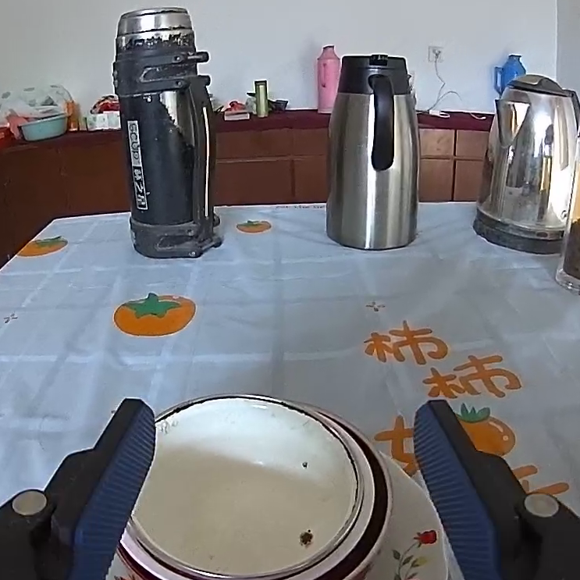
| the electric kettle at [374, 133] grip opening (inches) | 4.7 |
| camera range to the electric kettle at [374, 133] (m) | 0.534 |
